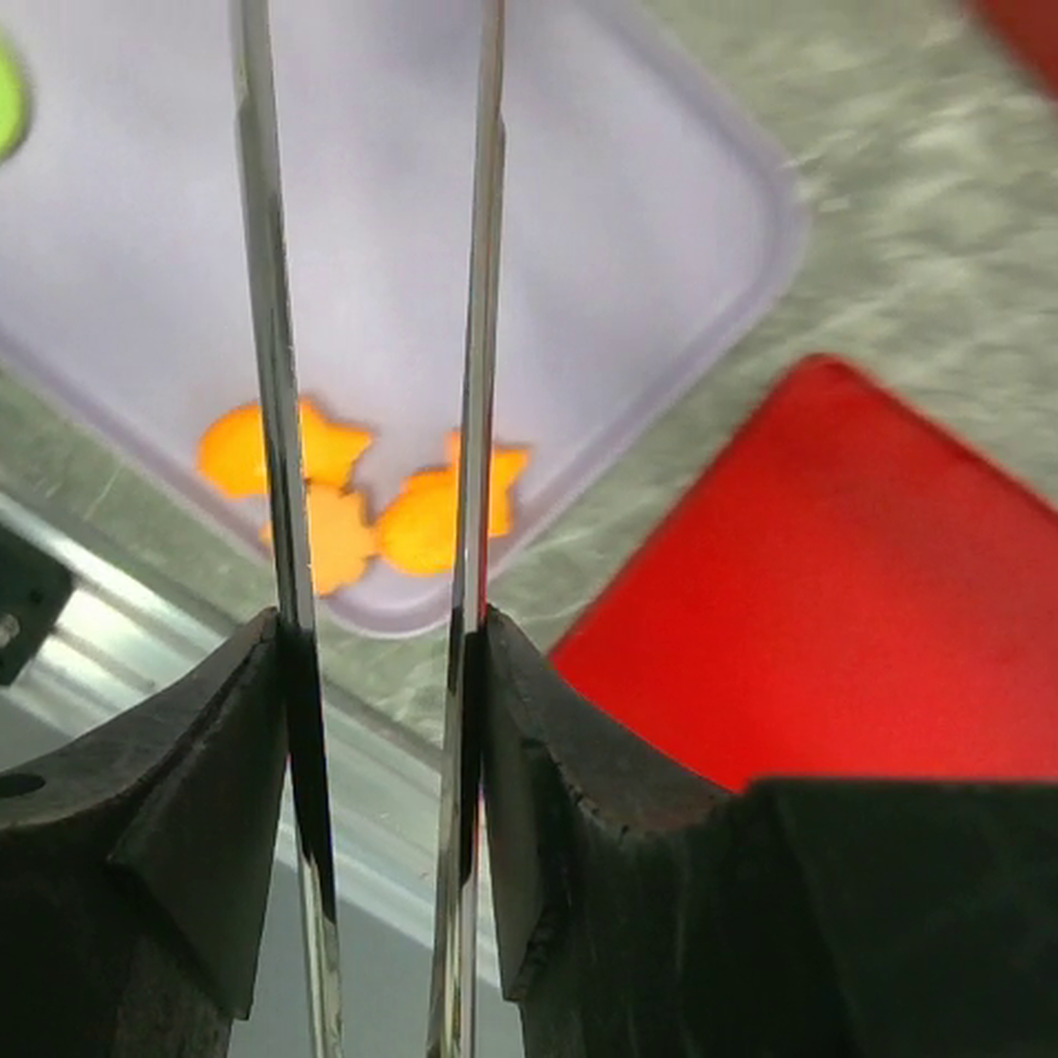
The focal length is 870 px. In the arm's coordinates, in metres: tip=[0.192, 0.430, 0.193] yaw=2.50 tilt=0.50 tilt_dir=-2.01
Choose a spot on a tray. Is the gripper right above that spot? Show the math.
Tray: at (87, 258)
Where the gripper would land: (461, 395)
Gap right in the picture ~ -0.133 m
Gap up in the picture ~ 0.046 m
Picture right, in the arm's axes = (cos(yaw), sin(yaw)) = (cos(2.50), sin(2.50)) = (-0.801, 0.598)
Picture up, in the arm's axes = (-sin(yaw), cos(yaw)) = (-0.598, -0.801)
Move = gap right * picture right + gap up * picture up = -0.133 * (-0.801, 0.598) + 0.046 * (-0.598, -0.801) = (0.079, -0.116) m
Target = tip + move = (0.192, 0.430) + (0.079, -0.116) = (0.271, 0.314) m
Distance to move = sqrt(0.079**2 + (-0.116)**2) = 0.140 m
Lined up (within 0.02 m)? 0.140 >= 0.02, so no
